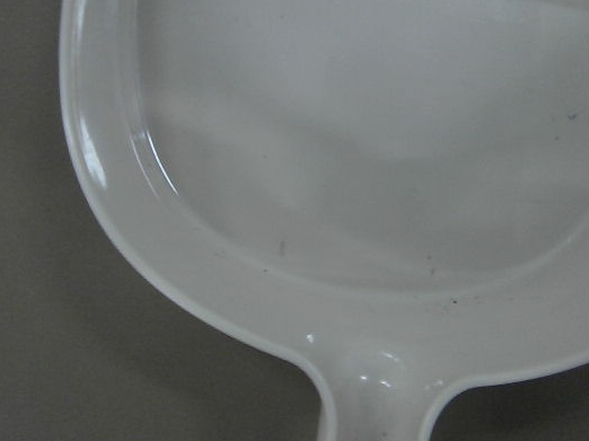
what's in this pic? A close view of a shallow, glossy, dustpan-like piece with a raised rim and a handle, lying on a plain surface.
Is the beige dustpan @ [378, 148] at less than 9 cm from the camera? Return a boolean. false
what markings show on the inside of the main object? a few small dark specks and smudges
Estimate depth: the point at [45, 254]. 20.3 cm
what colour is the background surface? It's a dark grey-brown.
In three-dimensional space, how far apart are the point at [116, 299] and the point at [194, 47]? 10.2 cm
